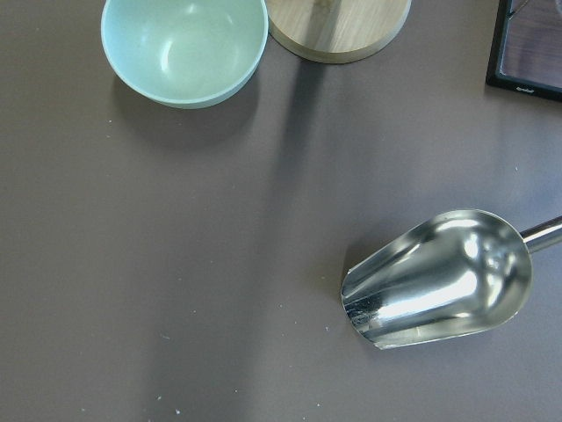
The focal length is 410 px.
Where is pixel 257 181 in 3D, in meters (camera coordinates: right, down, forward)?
(-0.022, -0.025, 0.367)

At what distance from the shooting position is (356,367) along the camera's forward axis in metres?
0.347

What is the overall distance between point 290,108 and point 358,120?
64 mm

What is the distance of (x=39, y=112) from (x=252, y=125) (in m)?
0.197

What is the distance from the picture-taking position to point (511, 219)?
14.37 inches

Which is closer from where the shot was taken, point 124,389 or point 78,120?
point 124,389

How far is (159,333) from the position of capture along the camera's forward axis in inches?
13.73

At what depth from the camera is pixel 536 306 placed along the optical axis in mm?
355

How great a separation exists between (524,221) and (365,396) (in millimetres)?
210

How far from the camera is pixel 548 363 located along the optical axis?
1.145 ft

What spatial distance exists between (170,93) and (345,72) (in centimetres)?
16.2

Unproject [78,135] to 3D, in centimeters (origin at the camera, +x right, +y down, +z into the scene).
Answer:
(-18.6, -6.7, 37.1)

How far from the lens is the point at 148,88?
344 millimetres

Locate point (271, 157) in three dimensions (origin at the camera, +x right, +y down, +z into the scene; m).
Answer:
(-0.009, -0.047, 0.370)

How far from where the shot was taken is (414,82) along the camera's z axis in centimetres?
38.1

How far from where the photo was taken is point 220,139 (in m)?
0.372

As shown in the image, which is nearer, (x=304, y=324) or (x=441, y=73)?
(x=304, y=324)

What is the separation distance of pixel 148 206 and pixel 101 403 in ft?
0.562

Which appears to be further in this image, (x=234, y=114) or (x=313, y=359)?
(x=234, y=114)

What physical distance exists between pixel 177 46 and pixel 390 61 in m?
0.200

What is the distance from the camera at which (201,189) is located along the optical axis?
1.199 ft
